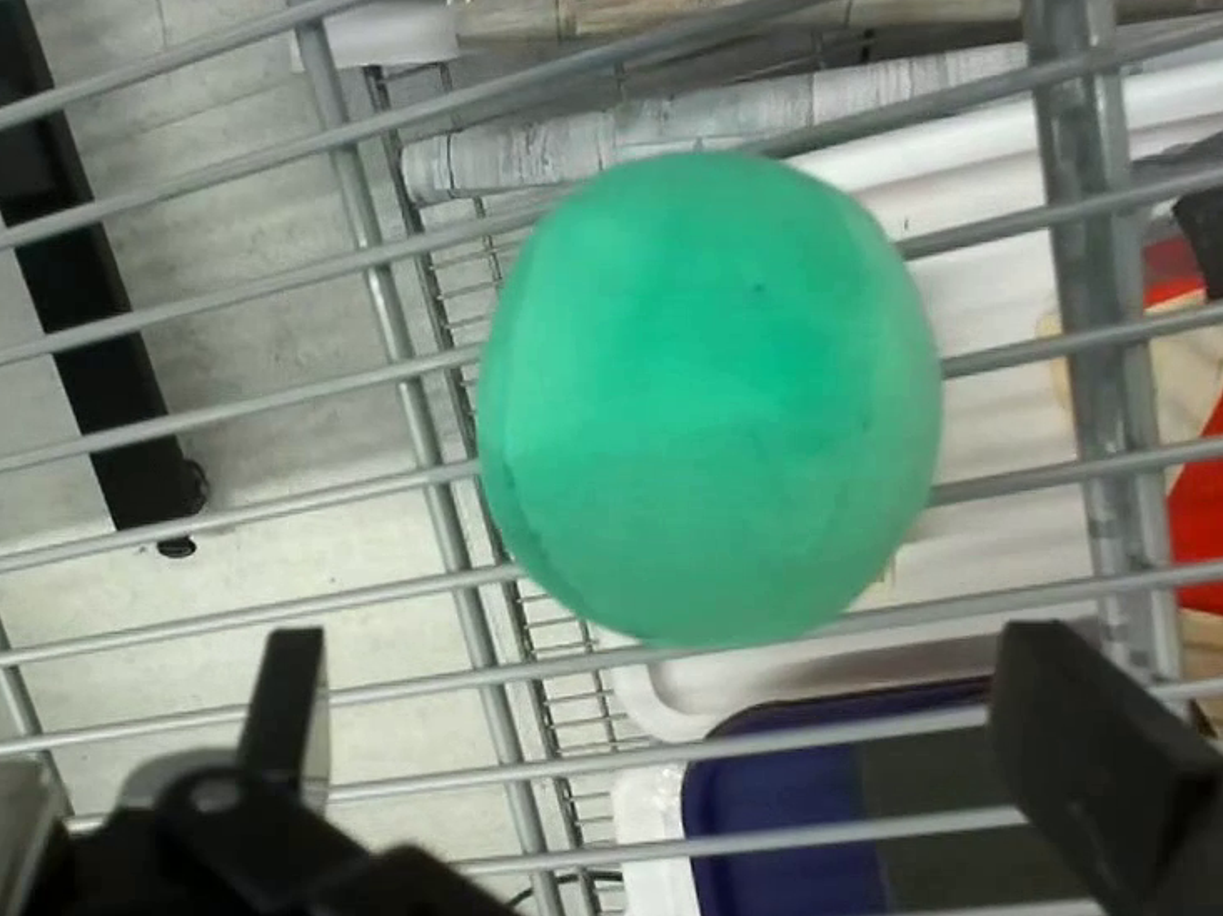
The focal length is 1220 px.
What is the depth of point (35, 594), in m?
1.115
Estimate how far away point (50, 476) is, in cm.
107.2
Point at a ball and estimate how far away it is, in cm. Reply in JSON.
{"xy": [713, 401], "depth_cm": 15.4}
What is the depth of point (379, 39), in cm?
73.9
